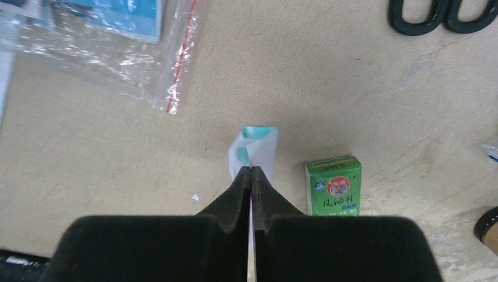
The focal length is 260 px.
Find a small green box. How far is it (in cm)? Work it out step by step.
Location: (334, 173)
Edge pixels: (306, 185), (360, 185)
Span in the image = 360 - 306 = 54 px
Real span ~ 3.6 cm
Depth = focal length * real span / span in the image = 260 * 3.6 / 54 = 17.3 cm
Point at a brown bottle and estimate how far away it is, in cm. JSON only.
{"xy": [484, 228], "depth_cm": 21.5}
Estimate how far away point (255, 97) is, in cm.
15.3
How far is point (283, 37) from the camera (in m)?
0.14
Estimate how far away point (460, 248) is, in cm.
23.7
